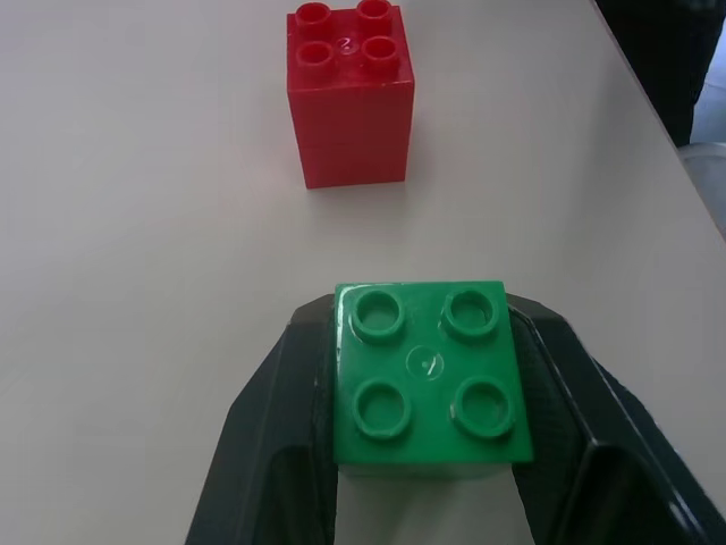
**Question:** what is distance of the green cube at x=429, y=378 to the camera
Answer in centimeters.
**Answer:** It's roughly 7.3 cm from the lens.

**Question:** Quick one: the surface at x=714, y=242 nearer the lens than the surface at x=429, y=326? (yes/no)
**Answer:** no

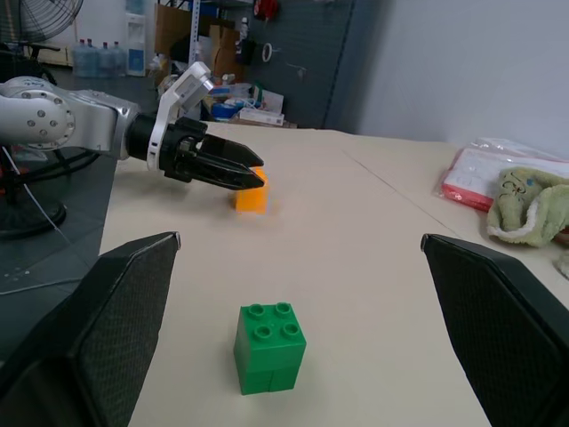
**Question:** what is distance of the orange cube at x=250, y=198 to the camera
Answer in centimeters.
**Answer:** It's roughly 37.2 cm from the lens.

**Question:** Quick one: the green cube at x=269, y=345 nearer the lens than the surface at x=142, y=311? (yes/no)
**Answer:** no

